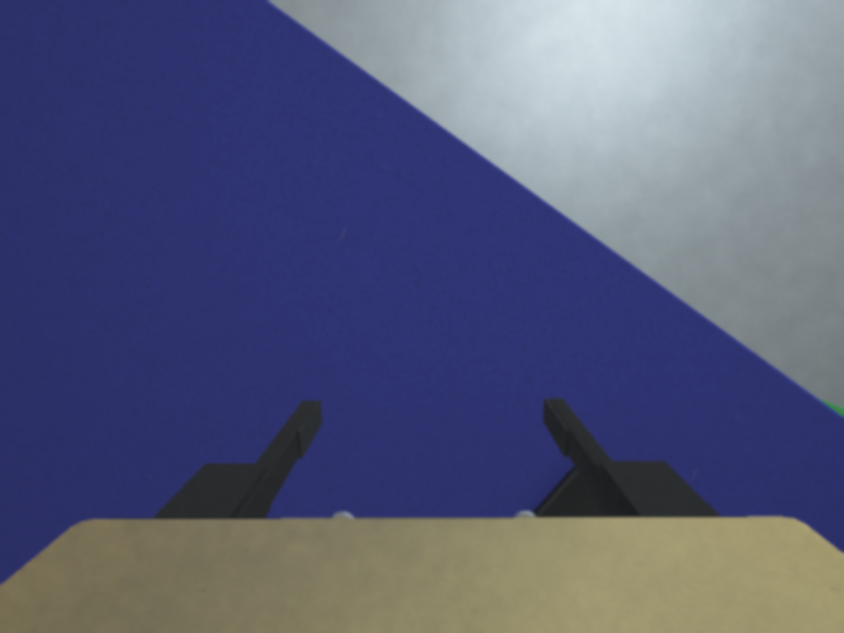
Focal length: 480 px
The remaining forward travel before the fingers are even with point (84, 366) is 11.5cm.
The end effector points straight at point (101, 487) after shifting 20.9cm to the left and 9.6cm down.
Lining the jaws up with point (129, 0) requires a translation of 16.6cm to the left and 18.8cm up.
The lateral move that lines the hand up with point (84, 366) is 21.2cm to the left.
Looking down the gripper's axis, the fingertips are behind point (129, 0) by 12.1cm.
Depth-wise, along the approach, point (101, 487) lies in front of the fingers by 11.3cm.
